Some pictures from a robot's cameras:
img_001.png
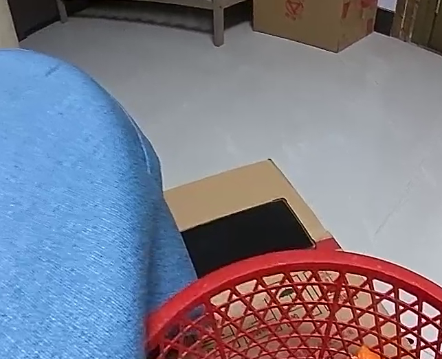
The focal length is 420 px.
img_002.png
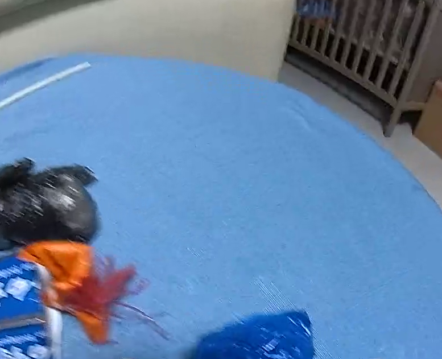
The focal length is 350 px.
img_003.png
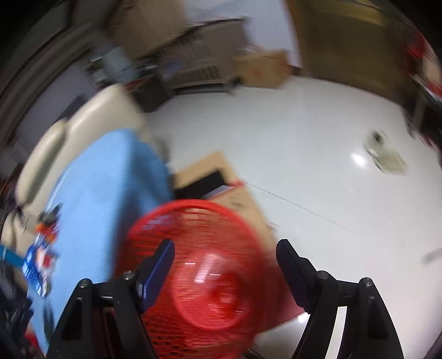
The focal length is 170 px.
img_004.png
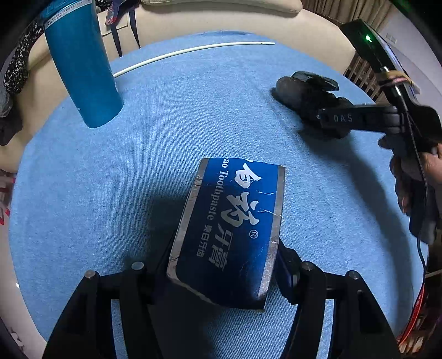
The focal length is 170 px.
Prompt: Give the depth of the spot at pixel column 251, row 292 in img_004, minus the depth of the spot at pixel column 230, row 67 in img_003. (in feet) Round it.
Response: -4 feet

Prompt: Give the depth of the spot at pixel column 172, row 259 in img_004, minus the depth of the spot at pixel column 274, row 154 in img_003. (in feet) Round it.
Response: -3 feet

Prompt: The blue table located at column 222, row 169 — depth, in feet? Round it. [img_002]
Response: 1 foot

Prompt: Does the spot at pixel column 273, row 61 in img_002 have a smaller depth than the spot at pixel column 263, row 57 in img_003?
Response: Yes

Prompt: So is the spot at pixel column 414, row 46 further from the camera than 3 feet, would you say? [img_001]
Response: Yes

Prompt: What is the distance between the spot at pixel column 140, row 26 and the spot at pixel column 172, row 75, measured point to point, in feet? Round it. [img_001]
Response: 2 feet

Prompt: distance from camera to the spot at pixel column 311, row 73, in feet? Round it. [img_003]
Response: 5 feet

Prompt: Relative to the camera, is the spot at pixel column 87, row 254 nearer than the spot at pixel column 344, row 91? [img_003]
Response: Yes

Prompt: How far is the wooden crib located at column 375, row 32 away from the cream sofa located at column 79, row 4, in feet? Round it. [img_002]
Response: 5 feet

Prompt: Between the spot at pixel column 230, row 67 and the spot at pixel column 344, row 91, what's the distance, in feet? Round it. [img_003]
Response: 4 feet

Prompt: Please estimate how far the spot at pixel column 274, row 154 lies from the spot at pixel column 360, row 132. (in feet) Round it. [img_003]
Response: 2 feet

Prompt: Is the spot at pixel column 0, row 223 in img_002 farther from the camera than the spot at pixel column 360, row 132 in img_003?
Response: No

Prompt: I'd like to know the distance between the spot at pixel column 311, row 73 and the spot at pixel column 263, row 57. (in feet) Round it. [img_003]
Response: 2 feet

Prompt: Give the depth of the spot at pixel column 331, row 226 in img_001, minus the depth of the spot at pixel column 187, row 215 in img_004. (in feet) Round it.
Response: 3 feet

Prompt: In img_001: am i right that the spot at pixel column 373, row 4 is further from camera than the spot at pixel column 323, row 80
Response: Yes

